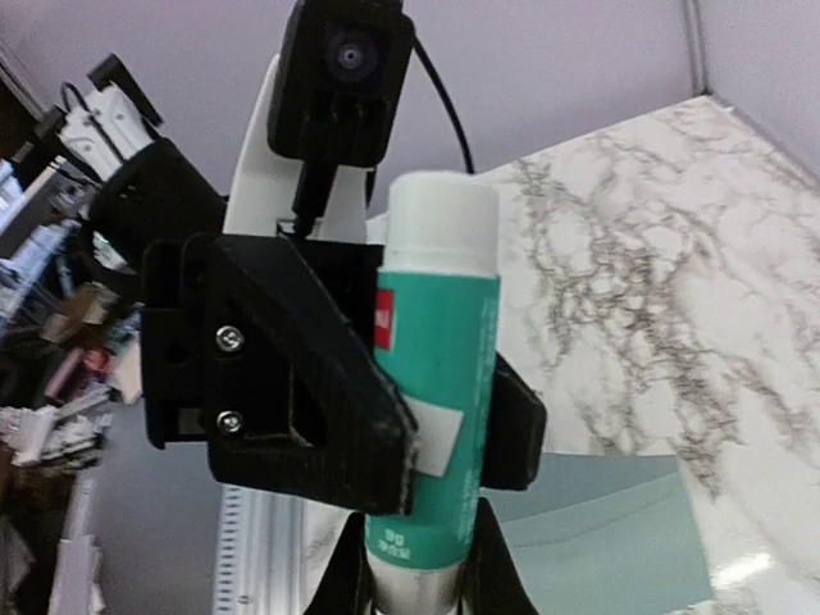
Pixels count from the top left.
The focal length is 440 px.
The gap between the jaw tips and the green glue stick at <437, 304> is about 6.1 centimeters.
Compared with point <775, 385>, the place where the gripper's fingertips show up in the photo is lower.
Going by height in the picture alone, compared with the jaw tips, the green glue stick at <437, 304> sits higher.
